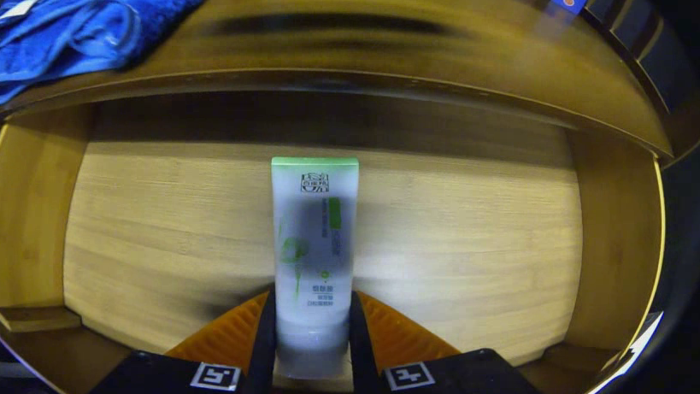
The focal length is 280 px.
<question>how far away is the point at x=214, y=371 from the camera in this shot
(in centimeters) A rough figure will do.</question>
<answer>6 centimeters</answer>
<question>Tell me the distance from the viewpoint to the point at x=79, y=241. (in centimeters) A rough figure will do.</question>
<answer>14 centimeters</answer>
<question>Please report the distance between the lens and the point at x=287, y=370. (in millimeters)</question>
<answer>116 millimeters</answer>
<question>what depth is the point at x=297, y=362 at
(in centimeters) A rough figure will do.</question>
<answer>12 centimeters</answer>
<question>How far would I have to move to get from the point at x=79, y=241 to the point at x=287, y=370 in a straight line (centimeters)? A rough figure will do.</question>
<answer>19 centimeters</answer>
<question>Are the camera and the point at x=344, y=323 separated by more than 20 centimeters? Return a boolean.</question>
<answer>False</answer>
